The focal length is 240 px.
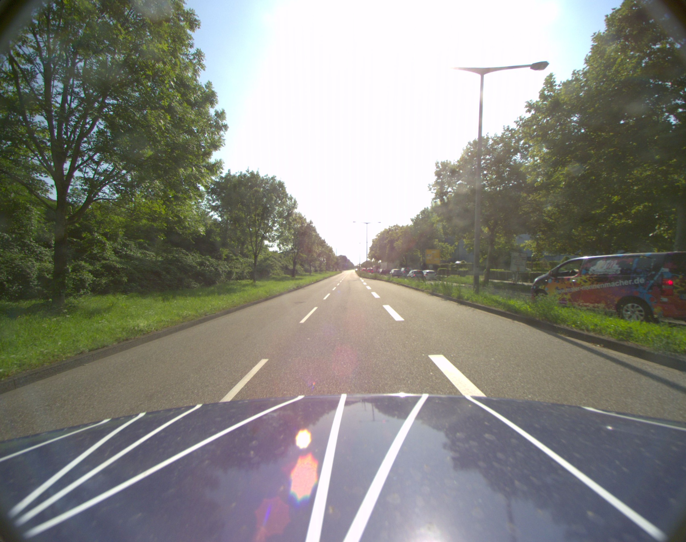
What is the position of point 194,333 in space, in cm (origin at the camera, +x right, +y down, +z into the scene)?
(-421, 168, 674)

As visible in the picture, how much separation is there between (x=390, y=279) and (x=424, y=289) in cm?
1311

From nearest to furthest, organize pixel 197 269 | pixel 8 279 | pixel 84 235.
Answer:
pixel 8 279 → pixel 84 235 → pixel 197 269

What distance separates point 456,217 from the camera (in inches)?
921

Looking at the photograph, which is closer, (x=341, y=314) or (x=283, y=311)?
(x=341, y=314)

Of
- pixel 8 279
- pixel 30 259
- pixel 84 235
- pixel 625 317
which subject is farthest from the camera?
pixel 84 235

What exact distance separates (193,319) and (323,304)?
5654 millimetres

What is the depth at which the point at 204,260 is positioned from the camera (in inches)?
854

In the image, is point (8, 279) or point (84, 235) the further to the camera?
point (84, 235)

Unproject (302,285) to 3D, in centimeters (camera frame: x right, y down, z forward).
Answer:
(-392, 114, 2233)

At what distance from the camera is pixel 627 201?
40.7 feet

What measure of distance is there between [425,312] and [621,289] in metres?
5.16

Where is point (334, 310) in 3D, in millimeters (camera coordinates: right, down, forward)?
(-419, 1540, 10254)

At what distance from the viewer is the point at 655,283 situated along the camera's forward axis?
5754mm

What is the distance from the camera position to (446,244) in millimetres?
47136

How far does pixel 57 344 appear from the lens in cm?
508

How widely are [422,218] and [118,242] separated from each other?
45.4 metres

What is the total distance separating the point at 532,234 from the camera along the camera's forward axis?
71.3 feet

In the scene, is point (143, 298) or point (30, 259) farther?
point (143, 298)

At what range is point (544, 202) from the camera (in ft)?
81.4

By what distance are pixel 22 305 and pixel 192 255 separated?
13682 millimetres

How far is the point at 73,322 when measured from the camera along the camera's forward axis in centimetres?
660

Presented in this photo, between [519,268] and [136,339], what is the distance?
23961mm
